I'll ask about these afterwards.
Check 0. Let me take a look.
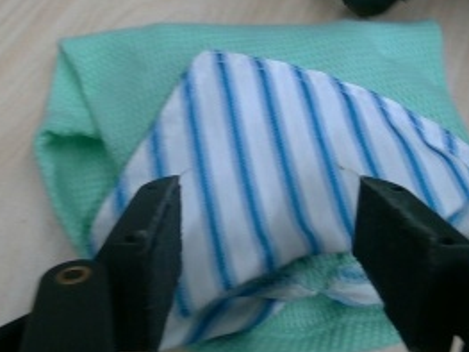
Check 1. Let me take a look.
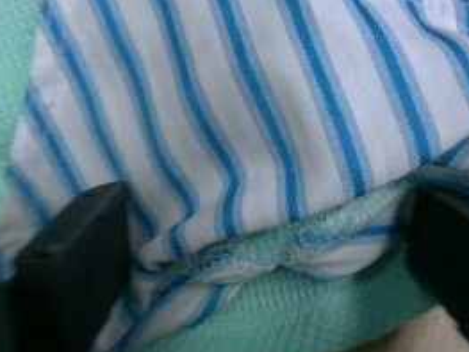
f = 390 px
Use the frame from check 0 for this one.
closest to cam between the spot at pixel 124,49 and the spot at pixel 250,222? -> The spot at pixel 250,222
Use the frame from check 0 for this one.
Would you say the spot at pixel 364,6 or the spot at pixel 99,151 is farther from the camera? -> The spot at pixel 364,6
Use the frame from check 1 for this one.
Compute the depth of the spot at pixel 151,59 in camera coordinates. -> 89 mm
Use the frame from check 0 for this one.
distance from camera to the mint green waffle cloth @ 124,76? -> 151 mm
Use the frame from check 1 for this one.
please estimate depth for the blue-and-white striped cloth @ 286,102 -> 81 mm
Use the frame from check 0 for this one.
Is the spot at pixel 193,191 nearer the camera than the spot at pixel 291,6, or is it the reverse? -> The spot at pixel 193,191
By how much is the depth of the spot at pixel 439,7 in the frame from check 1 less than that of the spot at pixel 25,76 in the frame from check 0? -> 75 mm
